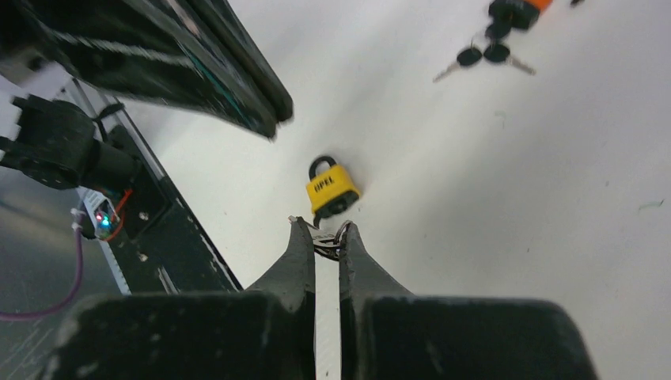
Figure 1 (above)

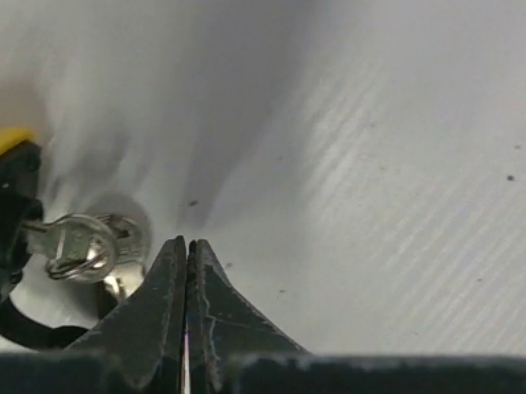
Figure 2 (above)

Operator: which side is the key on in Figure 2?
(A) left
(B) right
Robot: A
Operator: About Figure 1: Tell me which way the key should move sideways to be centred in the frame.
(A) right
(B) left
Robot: B
